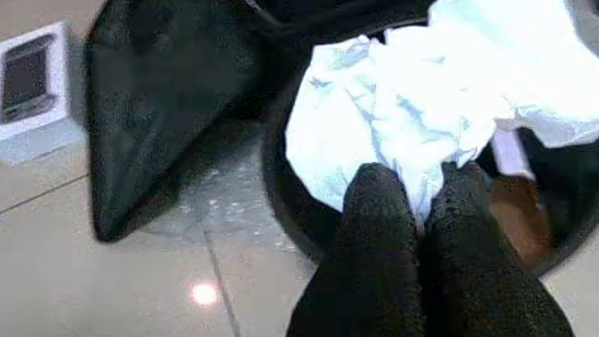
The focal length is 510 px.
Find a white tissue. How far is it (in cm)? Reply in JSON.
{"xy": [414, 101], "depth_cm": 10.0}
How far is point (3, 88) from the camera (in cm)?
76.8
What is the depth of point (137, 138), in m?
0.675
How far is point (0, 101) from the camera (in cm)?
75.2
